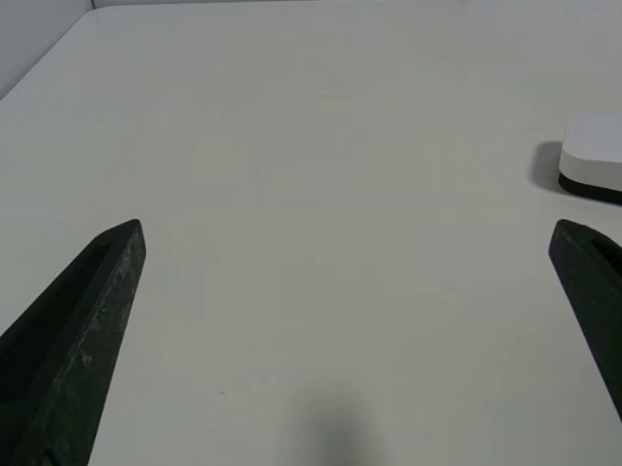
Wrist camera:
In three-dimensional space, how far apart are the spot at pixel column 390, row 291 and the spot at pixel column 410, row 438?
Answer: 7.4 centimeters.
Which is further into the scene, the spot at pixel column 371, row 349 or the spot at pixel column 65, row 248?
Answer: The spot at pixel column 65, row 248.
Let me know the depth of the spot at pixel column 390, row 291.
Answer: 25.8 centimeters.
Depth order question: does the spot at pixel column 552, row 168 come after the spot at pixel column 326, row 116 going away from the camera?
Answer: No.
